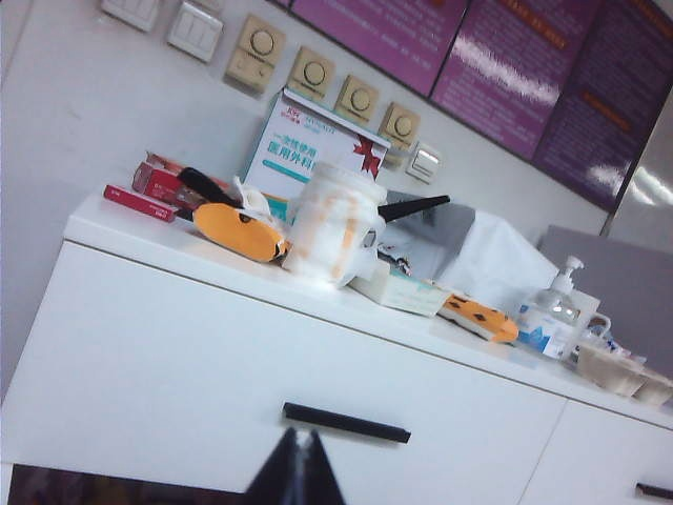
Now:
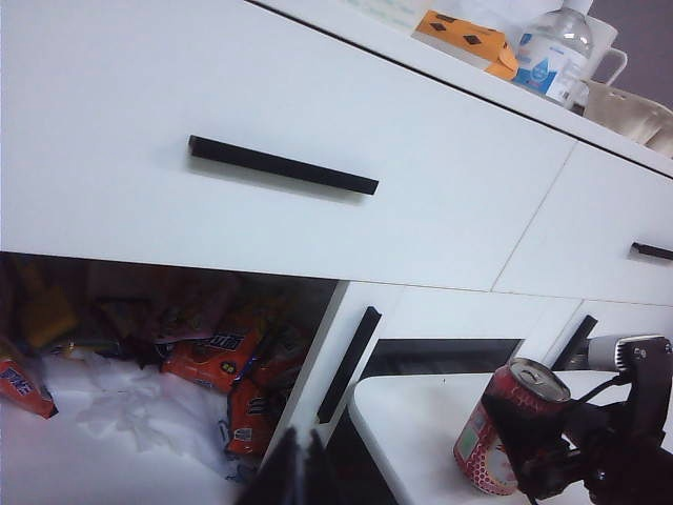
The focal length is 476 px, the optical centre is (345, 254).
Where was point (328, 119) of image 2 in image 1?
[377, 388]
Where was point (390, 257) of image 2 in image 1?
[420, 492]
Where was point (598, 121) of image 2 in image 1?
[589, 376]
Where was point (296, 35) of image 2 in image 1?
[360, 339]
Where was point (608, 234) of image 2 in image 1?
[610, 474]
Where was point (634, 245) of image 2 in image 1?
[638, 486]
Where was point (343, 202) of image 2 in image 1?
[385, 448]
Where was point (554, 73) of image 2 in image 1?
[548, 337]
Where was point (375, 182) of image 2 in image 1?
[408, 434]
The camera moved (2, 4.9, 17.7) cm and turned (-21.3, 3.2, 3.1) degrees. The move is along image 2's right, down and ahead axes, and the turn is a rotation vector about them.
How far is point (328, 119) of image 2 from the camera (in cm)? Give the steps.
In image 1: (377, 388)
Lens distortion: small
With the camera's turn undone = (377, 388) rotated by (21.3, -3.2, -3.1) degrees = (352, 206)
Parallax in y = 206 - 119 = 87 px
Pixels from centre = 206 - 254 = -48 px
Depth = (focal length × move down - pixels from centre × move ahead) / parallax = (476 × 4.9 - (-48) × 17.7) / 87 = (2332.4 - (-849.6)) / 87 = 3182 / 87 = 36.6 cm
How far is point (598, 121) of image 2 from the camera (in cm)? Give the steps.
In image 1: (589, 376)
Lens distortion: small
With the camera's turn undone = (589, 376) rotated by (21.3, -3.2, -3.1) degrees = (553, 183)
Parallax in y = 183 - 121 = 62 px
Pixels from centre = 183 - 254 = -71 px
Depth = (focal length × move down - pixels from centre × move ahead) / parallax = (476 × 4.9 - (-71) × 17.7) / 62 = (2332.4 - (-1256.7)) / 62 = 3589.1 / 62 = 57.9 cm
